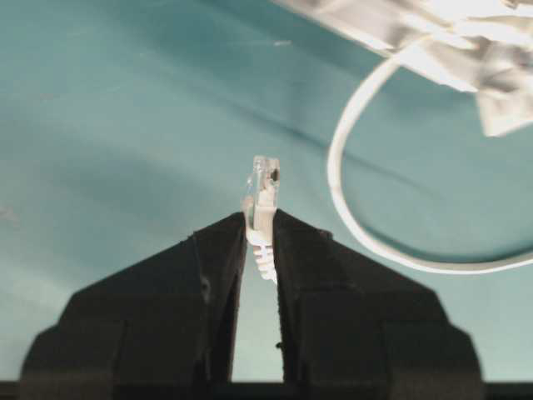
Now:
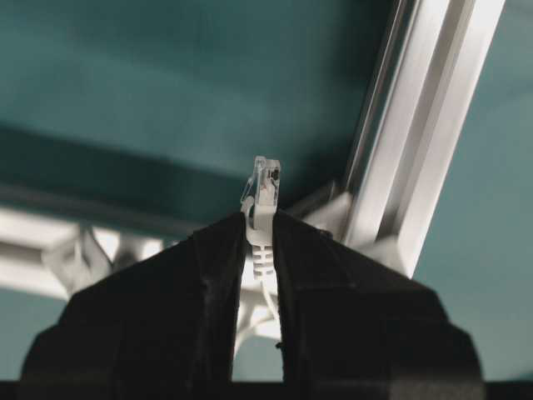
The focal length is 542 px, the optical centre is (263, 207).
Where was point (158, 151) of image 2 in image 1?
out of view
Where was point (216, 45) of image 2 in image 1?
out of view
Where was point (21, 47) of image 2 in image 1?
out of view
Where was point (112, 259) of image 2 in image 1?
out of view
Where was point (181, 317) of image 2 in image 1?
on the gripper
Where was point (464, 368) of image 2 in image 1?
on the gripper
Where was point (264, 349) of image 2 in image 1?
[376, 135]
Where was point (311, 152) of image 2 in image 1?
out of view
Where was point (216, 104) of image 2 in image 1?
out of view
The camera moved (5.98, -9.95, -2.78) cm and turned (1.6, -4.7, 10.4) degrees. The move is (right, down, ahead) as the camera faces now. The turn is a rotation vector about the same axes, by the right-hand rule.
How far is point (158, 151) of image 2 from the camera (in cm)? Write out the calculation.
Same point in image 1: out of view, so can't triangulate
Estimated depth ≈ 22.0 cm
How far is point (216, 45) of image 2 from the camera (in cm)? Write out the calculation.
Same point in image 1: out of view, so can't triangulate
Estimated depth ≈ 21.0 cm
